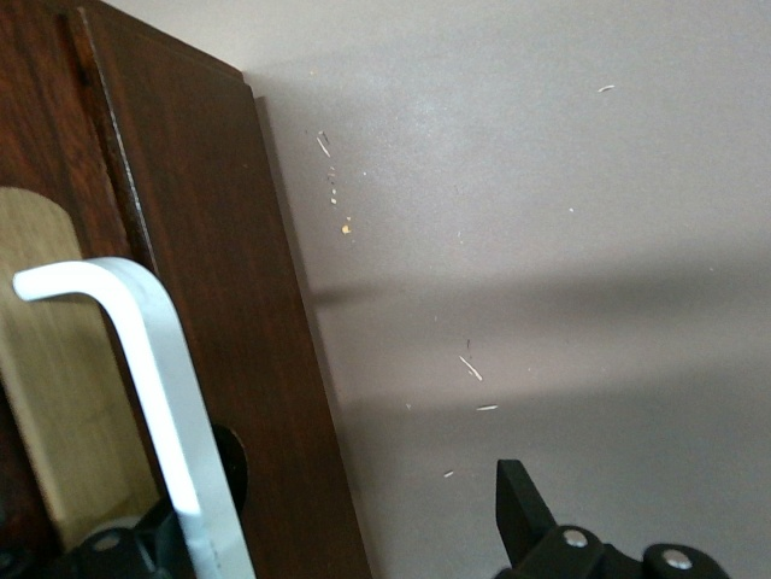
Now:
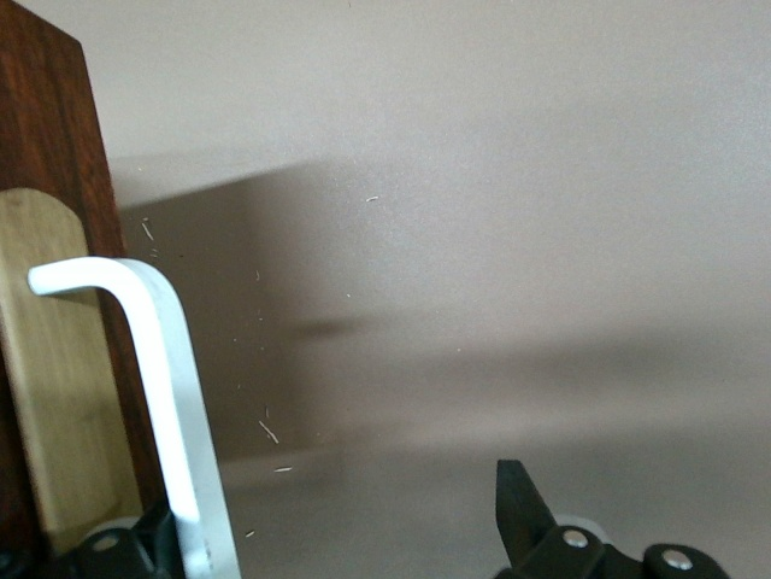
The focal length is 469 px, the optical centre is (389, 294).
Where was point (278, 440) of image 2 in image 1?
[484, 377]
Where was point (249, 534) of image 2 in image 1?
[448, 475]
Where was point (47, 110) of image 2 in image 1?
moved
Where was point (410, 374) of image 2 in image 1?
[650, 299]
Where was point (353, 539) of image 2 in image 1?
[569, 482]
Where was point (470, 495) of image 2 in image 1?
[718, 436]
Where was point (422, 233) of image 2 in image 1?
[678, 125]
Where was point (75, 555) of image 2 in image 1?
on the gripper
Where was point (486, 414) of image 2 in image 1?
[747, 344]
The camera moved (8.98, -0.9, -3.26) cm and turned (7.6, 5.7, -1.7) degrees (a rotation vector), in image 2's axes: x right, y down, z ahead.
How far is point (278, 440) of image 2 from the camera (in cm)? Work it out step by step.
Match in image 1: (484, 377)
Lens distortion: small
Corrected for the turn = (484, 377) rotated by (-7.6, -5.7, 1.7) degrees = (435, 444)
Disparity in x = 435 - 278 = 157 px
Pixels from centre = 435 - 389 = 46 px
Depth = (focal length * move right - pixels from centre * move ahead) / disparity = (469 * 8.98 - 46 * (-3.26)) / 157 = (4211.62 - (-149.96)) / 157 = 4361.58 / 157 = 27.8 cm
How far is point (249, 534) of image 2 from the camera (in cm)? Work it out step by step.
Match in image 1: (448, 475)
Lens distortion: small
Corrected for the turn = (448, 475) rotated by (-7.6, -5.7, 1.7) degrees = (397, 550)
Disparity in x = 397 - 249 = 148 px
Pixels from centre = 397 - 389 = 8 px
Depth = (focal length * move right - pixels from centre * move ahead) / disparity = (469 * 8.98 - 8 * (-3.26)) / 148 = (4211.62 - (-26.08)) / 148 = 4237.7 / 148 = 28.6 cm
